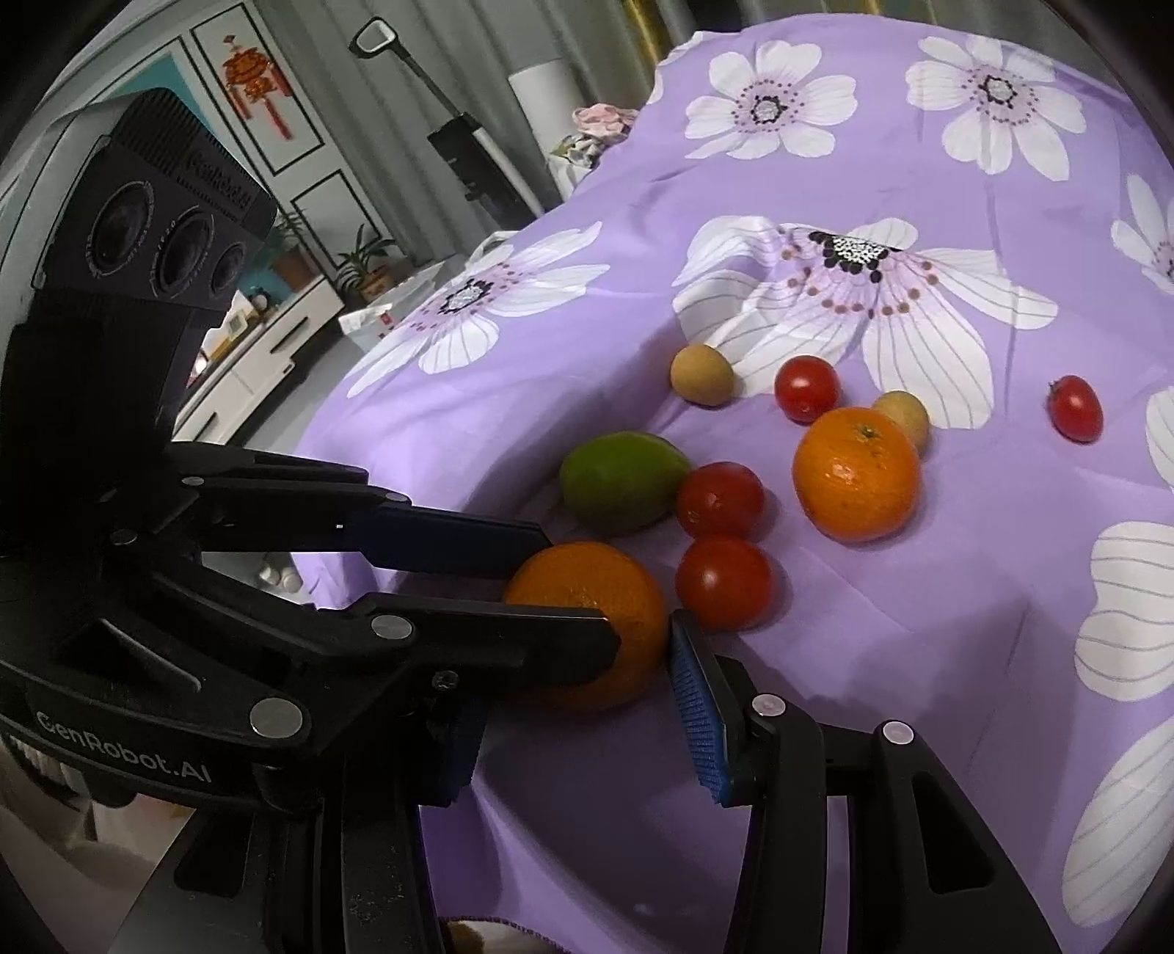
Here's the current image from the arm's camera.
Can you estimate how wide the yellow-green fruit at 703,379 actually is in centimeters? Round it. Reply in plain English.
3 centimetres or so.
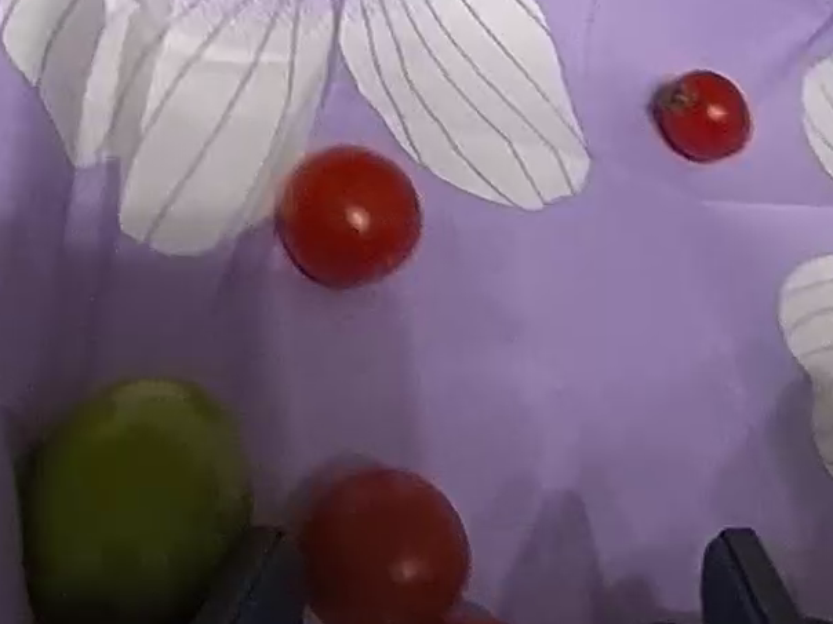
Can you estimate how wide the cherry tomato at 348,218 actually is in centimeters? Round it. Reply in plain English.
3 centimetres or so.
